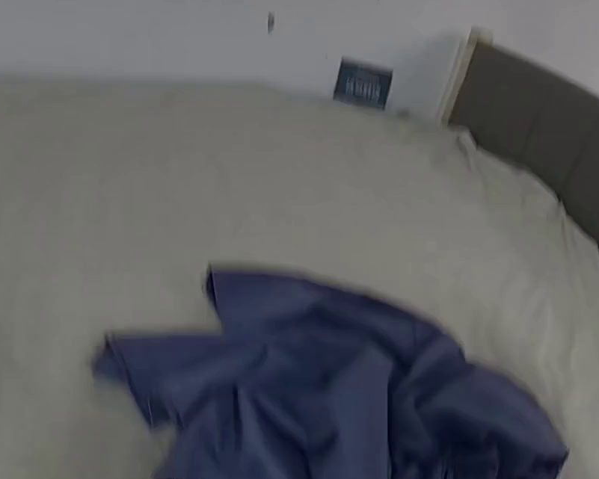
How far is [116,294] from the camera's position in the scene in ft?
1.070

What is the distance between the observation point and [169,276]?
36.3cm

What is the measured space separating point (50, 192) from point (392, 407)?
40.4cm

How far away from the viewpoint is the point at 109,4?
0.871 meters

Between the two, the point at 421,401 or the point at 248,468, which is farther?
the point at 421,401

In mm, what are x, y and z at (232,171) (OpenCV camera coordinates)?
(-87, -93, 571)

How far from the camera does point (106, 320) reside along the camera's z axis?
0.986 ft

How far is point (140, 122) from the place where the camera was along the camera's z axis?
644 millimetres

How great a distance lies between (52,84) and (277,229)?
663 mm

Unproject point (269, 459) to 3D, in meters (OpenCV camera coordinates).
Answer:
(-0.011, 0.122, 0.215)

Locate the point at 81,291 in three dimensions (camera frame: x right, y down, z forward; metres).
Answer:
(-0.178, 0.040, 0.314)

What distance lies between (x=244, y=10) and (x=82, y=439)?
1.065m

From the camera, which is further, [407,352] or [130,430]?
[407,352]

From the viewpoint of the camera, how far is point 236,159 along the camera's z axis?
0.610 metres

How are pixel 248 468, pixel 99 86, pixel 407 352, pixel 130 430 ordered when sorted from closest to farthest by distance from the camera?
1. pixel 248 468
2. pixel 130 430
3. pixel 407 352
4. pixel 99 86

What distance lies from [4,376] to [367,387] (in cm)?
25.1

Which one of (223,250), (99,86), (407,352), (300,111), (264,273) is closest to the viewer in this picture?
(407,352)

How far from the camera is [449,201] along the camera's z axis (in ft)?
2.355

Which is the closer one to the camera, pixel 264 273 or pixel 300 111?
pixel 264 273

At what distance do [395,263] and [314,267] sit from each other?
0.385ft

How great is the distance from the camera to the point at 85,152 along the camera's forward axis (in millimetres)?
513

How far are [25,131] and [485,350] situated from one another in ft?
2.212

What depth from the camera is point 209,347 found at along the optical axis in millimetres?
291
